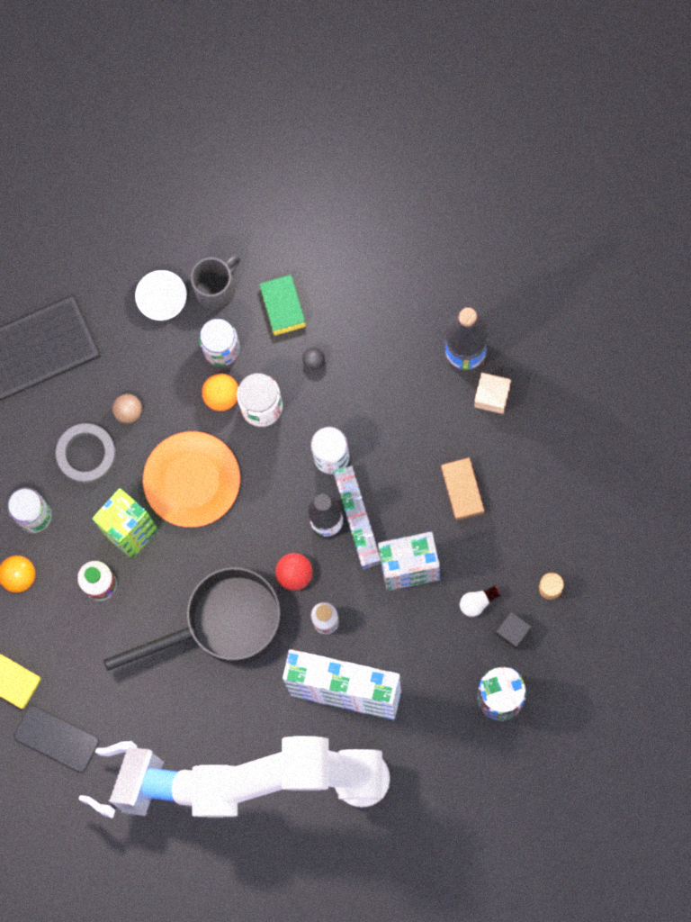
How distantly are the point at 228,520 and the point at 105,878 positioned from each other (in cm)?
69.9

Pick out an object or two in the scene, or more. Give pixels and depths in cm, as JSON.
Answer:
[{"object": "bottle", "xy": [325, 618], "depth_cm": 469.0}, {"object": "box", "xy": [409, 561], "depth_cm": 466.3}]

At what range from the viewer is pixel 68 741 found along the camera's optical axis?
4776 millimetres

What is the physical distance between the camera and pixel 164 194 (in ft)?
16.341

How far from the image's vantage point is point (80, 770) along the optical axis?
4765mm

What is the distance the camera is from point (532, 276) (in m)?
4.927

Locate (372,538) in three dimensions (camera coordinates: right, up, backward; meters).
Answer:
(0.049, -0.145, -4.793)

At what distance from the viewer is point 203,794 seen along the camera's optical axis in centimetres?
449.4

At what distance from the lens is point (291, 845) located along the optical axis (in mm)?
4736

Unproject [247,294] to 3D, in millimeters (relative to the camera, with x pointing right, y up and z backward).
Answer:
(-187, 318, -4937)

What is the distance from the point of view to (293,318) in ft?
16.035

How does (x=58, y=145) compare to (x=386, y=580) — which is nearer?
(x=386, y=580)

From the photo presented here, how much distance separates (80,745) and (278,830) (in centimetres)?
39.8

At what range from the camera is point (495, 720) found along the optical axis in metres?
4.767

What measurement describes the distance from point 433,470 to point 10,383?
82.0 cm

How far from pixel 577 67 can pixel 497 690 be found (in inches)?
48.96
